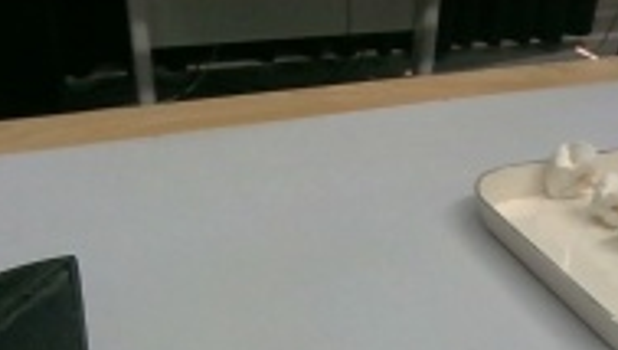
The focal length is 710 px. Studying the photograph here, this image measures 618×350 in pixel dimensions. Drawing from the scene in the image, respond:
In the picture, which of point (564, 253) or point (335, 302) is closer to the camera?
point (335, 302)

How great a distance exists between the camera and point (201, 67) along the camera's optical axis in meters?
2.169

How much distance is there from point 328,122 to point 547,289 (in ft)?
0.666

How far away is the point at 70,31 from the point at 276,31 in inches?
20.20

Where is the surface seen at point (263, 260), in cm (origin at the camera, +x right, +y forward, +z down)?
(-2.1, 32.7, 4.0)

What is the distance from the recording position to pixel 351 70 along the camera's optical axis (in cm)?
226.0

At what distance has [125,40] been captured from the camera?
6.310 feet

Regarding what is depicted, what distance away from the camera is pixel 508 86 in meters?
0.588

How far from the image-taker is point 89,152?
0.425m

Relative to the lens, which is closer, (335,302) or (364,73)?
(335,302)

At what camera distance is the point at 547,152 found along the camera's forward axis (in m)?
0.436

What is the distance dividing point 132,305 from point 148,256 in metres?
0.037

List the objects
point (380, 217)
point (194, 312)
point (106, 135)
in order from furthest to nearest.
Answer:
point (106, 135) → point (380, 217) → point (194, 312)

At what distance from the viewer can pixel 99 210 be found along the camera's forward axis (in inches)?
14.38

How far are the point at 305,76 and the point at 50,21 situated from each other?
2.475 feet

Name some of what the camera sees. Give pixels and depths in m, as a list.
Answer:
- white tray (593, 312): 0.272 m

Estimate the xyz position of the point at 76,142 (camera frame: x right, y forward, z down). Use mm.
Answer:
(-149, 479, -20)

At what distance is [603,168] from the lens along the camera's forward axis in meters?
0.393
